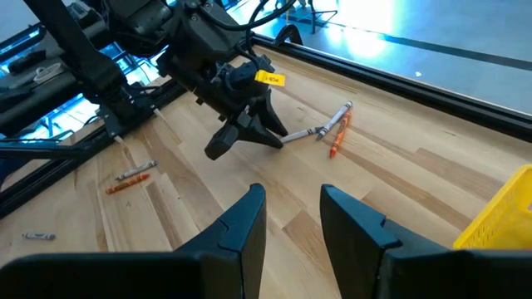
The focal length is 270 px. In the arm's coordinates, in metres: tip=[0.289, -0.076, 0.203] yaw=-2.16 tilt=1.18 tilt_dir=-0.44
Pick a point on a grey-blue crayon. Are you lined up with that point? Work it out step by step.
Grey-blue crayon: pixel (346, 107)
Spot straight below the gripper: below the picture
Gap right in the picture ≈ 0.045 m
Gap up in the picture ≈ 0.298 m
Picture right, in the arm's axes = (cos(yaw), sin(yaw)) = (cos(-2.16), sin(-2.16)) = (-0.556, -0.831)
Picture up, in the arm's axes = (-sin(yaw), cos(yaw)) = (0.831, -0.556)
Move = gap right × picture right + gap up × picture up = 0.045 × (-0.556, -0.831) + 0.298 × (0.831, -0.556) = (0.223, -0.203) m
Goal = tip + move = (0.289, -0.076) + (0.223, -0.203) = (0.512, -0.279) m
Length of the move = √(0.223² + (-0.203)²) = 0.302 m
Lined up (within 0.02 m)? 0.302 ≥ 0.02, so no
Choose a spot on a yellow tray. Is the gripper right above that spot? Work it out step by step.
Yellow tray: pixel (499, 229)
Spot straight below the gripper: below the picture
Gap right in the picture ≈ 0.143 m
Gap up in the picture ≈ 0.062 m
Picture right, in the arm's axes = (cos(yaw), sin(yaw)) = (cos(-2.16), sin(-2.16)) = (-0.556, -0.831)
Picture up, in the arm's axes = (-sin(yaw), cos(yaw)) = (0.831, -0.556)
Move = gap right × picture right + gap up × picture up = 0.143 × (-0.556, -0.831) + 0.062 × (0.831, -0.556) = (-0.028, -0.153) m
Goal = tip + move = (0.289, -0.076) + (-0.028, -0.153) = (0.261, -0.229) m
Length of the move = √((-0.028)² + (-0.153)²) = 0.156 m
Lined up (within 0.02 m)? 0.156 ≥ 0.02, so no
